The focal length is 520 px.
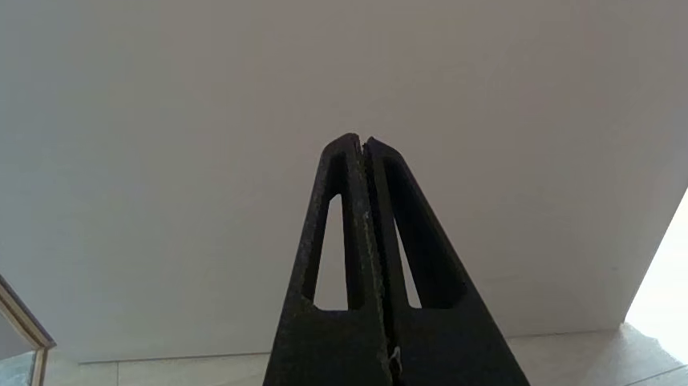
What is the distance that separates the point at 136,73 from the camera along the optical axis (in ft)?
1.624

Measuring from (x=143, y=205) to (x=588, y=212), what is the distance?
524 mm

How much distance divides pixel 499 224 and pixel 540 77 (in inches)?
7.93

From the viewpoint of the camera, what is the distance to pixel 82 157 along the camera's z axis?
1.874ft

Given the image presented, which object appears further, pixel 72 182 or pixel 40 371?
pixel 40 371

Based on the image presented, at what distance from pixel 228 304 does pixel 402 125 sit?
1.293 ft

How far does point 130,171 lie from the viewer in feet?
1.913

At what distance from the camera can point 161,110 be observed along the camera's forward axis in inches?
20.66

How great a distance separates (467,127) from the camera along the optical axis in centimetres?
53.6

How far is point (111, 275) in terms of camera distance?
719 mm

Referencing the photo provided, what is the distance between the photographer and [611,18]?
45.3cm

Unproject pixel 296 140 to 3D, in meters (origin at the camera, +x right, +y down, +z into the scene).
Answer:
(-0.050, -0.056, 0.550)

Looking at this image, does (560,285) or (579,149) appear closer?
(579,149)

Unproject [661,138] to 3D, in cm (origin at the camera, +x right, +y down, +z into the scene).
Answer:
(32.0, -5.6, 54.1)

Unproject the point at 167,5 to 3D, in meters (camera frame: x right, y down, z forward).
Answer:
(-0.155, -0.166, 0.447)

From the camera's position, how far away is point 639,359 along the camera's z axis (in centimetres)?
86.6

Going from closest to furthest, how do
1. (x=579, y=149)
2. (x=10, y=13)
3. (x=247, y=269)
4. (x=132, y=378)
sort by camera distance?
(x=10, y=13) < (x=579, y=149) < (x=247, y=269) < (x=132, y=378)

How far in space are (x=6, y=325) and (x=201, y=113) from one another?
23.43 inches

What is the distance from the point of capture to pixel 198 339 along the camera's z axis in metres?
0.825

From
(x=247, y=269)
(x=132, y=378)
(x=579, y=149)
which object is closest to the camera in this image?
(x=579, y=149)

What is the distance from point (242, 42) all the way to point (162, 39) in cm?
7.5

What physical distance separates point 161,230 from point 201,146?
0.155 metres

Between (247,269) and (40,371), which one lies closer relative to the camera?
(247,269)
